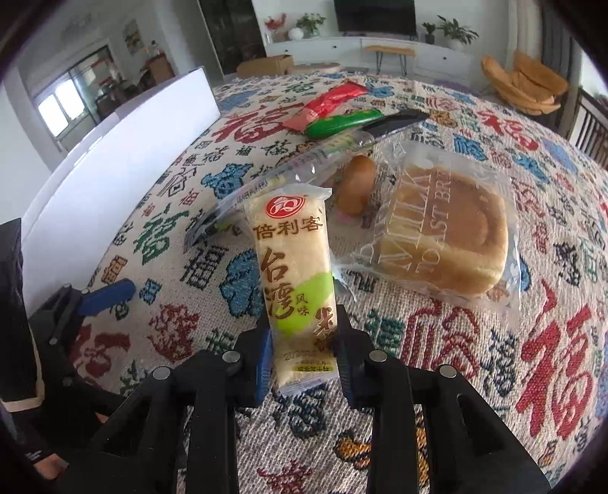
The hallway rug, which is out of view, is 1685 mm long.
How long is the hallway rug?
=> The hallway rug is 1685 mm long.
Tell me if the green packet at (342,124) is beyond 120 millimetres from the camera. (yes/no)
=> Yes
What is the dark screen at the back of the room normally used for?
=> Watching programmes and videos.
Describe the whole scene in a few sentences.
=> A black gripper holds a wrapped snack above a table covered with a cloth of colourful Chinese characters. Other packaged items, including bread in a clear wrapper and a red packet, lie on the table behind it. A bright room with a dark screen, a white cabinet and some plants is in the background.
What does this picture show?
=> It shows a gripper holding a packaged snack over a patterned tablecloth with other wrapped food nearby in a home.
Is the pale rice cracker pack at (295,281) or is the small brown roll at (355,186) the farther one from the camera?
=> The small brown roll
